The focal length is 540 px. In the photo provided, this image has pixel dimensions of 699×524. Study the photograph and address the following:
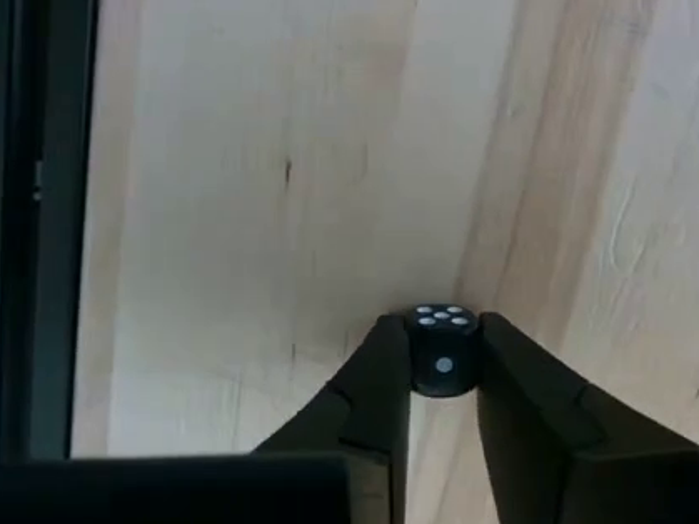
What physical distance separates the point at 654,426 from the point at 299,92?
7.5 cm

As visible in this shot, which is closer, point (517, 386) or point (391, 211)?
point (517, 386)

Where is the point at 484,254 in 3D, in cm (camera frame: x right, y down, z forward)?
(2.6, -0.1, 10.4)

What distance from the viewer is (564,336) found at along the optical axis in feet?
0.356

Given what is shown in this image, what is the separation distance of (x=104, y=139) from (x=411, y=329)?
0.063m

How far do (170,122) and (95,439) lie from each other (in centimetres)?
6.5

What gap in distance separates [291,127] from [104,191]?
0.115ft

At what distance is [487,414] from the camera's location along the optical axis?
0.306ft

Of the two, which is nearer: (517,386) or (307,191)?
(517,386)

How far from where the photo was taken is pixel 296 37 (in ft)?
0.307

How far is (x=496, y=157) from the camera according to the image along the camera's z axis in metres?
0.099

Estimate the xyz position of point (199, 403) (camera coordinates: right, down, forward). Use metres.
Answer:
(-0.029, 0.028, 0.112)

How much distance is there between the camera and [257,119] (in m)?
0.097

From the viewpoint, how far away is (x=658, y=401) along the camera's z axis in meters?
0.113

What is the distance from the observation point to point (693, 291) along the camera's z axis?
0.348ft

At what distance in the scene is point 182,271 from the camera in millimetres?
104

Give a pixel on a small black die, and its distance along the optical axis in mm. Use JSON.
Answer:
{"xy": [442, 354], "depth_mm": 96}
